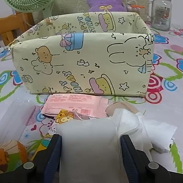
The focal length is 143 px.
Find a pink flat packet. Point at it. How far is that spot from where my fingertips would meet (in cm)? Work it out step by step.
Where the fingertips would meet: at (91, 141), depth ≈ 12.9 cm
Pink flat packet: at (73, 104), depth ≈ 19.8 cm
Ahead = object depth - fingertip depth = 19.8 - 12.9 = 6.9 cm
Right of the fingertips ≈ -2.5 cm
Down from the fingertips ≈ -3.3 cm
Distance = √(ahead² + right² + down²) = √(6.9² + (-2.5)² + (-3.3)²) = 8.0 cm
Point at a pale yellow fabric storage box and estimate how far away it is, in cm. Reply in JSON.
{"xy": [82, 66], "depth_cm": 17.8}
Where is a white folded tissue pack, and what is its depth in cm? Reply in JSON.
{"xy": [92, 156], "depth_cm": 10.8}
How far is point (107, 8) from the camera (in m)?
0.42
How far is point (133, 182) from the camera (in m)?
0.07
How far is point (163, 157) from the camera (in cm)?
13.9
